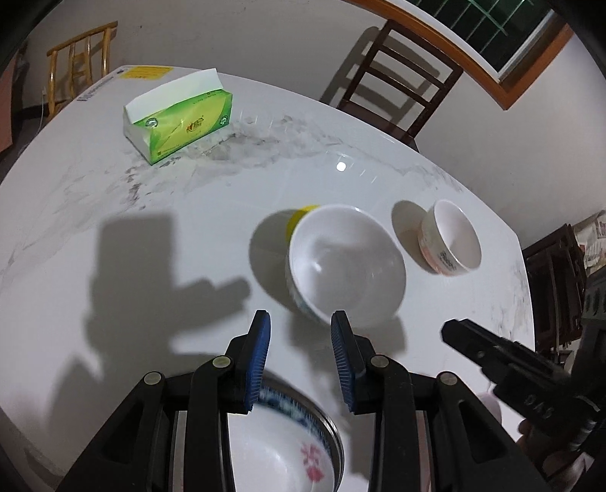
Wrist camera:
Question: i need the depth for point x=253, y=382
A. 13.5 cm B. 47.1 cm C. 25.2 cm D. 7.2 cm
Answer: D

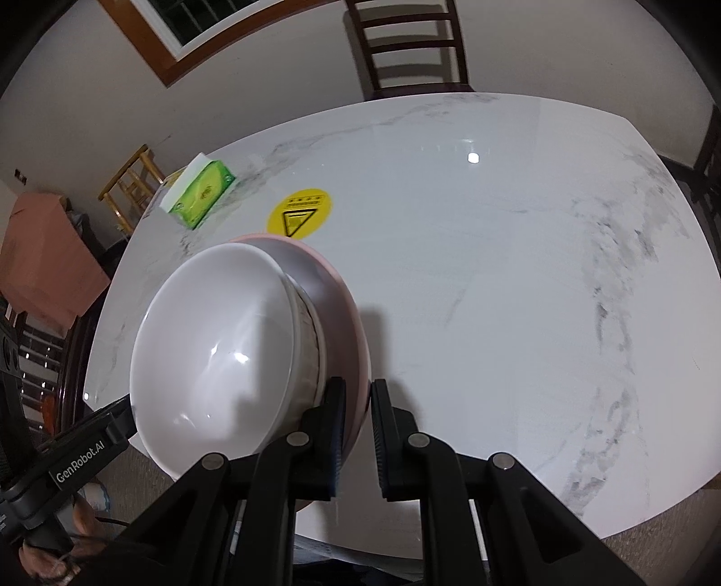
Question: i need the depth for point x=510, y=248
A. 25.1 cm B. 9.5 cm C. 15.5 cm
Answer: A

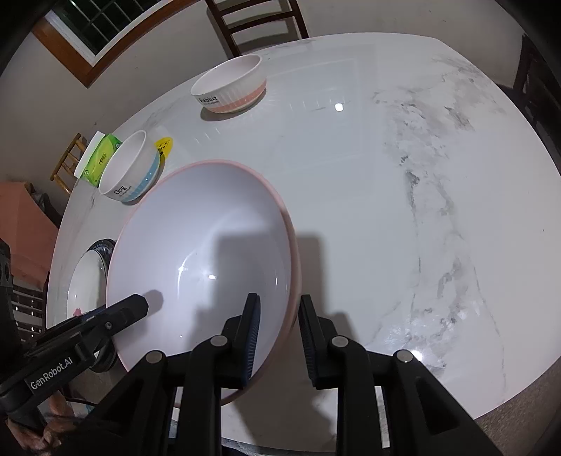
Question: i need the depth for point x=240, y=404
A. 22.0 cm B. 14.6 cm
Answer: B

